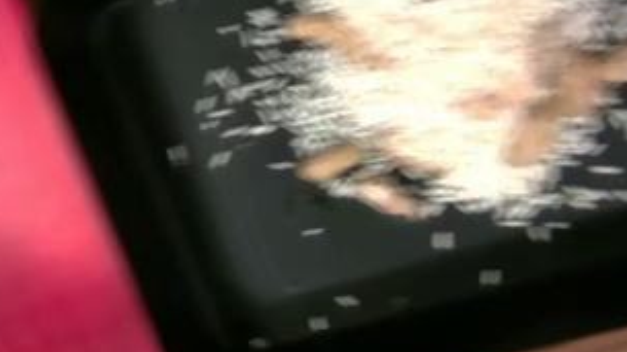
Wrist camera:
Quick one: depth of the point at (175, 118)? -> around 27.7 centimetres
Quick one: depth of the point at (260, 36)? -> around 26.5 centimetres
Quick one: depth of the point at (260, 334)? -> around 29.4 centimetres
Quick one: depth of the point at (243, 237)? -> around 28.4 centimetres
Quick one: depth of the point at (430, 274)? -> around 27.8 centimetres
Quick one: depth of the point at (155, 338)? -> around 26.3 centimetres
